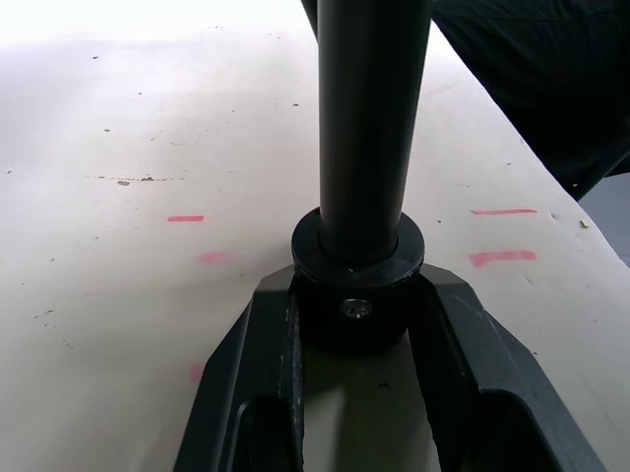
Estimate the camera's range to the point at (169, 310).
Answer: ~10.3 centimetres.
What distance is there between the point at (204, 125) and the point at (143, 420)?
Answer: ~12.3 centimetres.
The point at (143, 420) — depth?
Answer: ~8.4 centimetres.
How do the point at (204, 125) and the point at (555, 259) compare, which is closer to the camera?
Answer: The point at (555, 259).
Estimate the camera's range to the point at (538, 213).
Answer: ~13.3 centimetres.
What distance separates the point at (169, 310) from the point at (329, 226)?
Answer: ~5.3 centimetres.
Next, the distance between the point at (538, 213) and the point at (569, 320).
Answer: ~4.3 centimetres.
